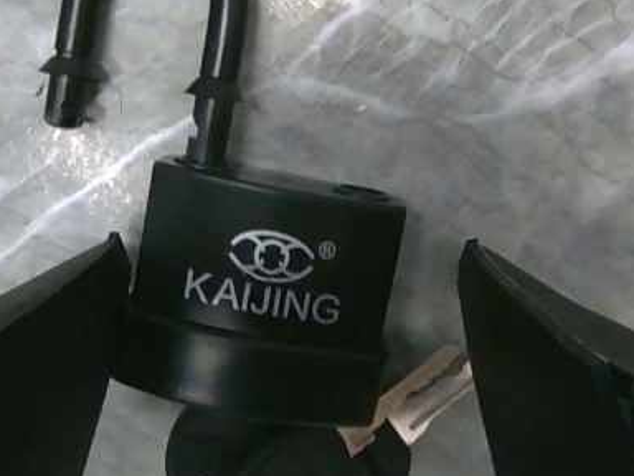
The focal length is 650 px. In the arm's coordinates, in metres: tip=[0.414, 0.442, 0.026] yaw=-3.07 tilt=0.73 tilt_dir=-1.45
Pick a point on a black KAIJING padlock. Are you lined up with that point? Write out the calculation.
Black KAIJING padlock: pixel (264, 270)
Going straight down, the gripper lands at: (289, 257)
Gap right in the picture ≈ -0.003 m
Gap up in the picture ≈ 0.003 m
Picture right, in the arm's axes = (cos(yaw), sin(yaw)) = (cos(-3.07), sin(-3.07)) = (-0.997, -0.072)
Picture up, in the arm's axes = (-sin(yaw), cos(yaw)) = (0.072, -0.997)
Move = gap right × picture right + gap up × picture up = -0.003 × (-0.997, -0.072) + 0.003 × (0.072, -0.997) = (0.003, -0.003) m
Target = tip + move = (0.414, 0.442) + (0.003, -0.003) = (0.417, 0.439) m
Length of the move = √(0.003² + (-0.003)²) = 0.004 m
Lined up (within 0.02 m)? 0.004 < 0.02, so yes
